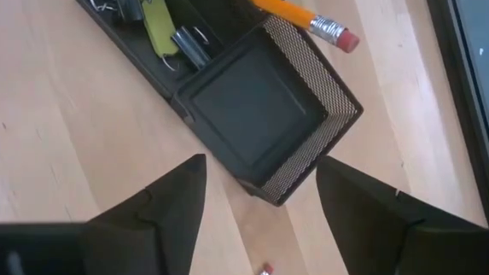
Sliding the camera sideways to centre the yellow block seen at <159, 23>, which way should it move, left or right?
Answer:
left
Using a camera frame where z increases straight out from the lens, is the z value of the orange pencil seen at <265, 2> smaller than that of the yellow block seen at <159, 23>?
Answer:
yes
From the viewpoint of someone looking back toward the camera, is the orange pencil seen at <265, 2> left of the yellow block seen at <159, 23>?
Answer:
yes
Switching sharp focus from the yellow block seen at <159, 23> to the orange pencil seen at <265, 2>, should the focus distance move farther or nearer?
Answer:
nearer
